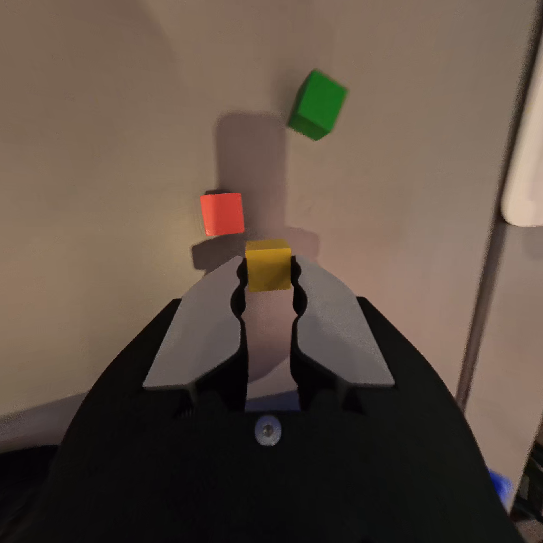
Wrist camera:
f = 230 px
> Figure out whether the surface at column 303, row 258 or the surface at column 456, row 368 is nearer the camera.
The closer one is the surface at column 303, row 258.
> Along the viewing direction, how far away is the surface at column 228, row 132?
The surface at column 228, row 132 sits about 15.4 cm away.
> Find the distance between the surface at column 334, row 301 and the camera.
9.3 cm, roughly.
> Does the surface at column 137, row 285 fall at a range of less than 9.1 cm from the camera? Return a boolean.
false
> Say whether the surface at column 169, row 153 is located less than 8 cm from the camera that shot this. Return a boolean.
false
> Estimate the camera's range to the surface at column 250, row 146.
Close to 16.0 cm.
